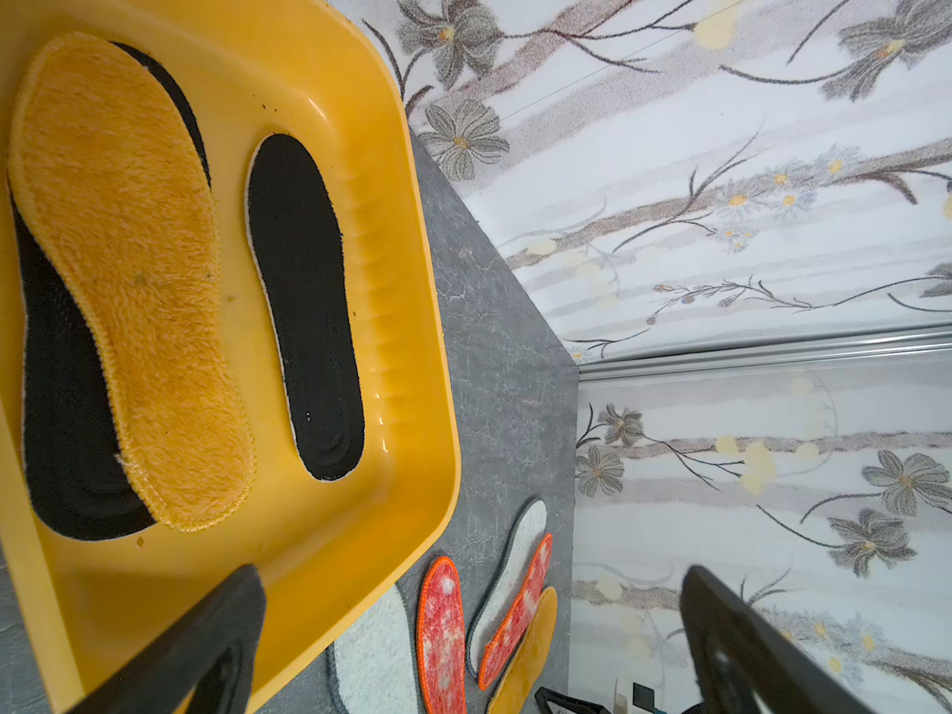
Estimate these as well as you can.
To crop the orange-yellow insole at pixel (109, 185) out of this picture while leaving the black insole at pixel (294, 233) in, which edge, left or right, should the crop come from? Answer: left
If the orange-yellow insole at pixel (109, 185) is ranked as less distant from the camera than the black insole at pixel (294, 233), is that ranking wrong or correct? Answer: correct
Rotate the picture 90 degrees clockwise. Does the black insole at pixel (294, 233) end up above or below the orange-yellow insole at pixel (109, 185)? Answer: below
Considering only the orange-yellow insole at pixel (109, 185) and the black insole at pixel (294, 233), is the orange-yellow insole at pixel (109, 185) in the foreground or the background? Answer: the foreground
